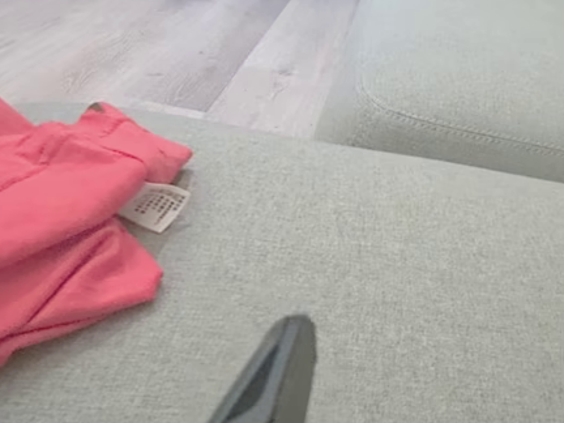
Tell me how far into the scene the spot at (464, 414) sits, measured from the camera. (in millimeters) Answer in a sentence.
The spot at (464, 414) is at a depth of 230 millimeters.
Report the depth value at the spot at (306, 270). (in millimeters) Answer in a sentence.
Seen from the camera, the spot at (306, 270) lies at a depth of 304 millimeters.
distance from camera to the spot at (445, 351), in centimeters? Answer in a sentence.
The spot at (445, 351) lies at roughly 26.0 centimeters from the camera.
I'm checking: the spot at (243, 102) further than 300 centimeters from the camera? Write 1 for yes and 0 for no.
0
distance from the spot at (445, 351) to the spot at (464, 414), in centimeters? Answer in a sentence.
From the spot at (445, 351) to the spot at (464, 414) it is 3.5 centimeters.
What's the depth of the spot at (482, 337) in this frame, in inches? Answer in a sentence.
The distance from the camera to the spot at (482, 337) is 10.6 inches.
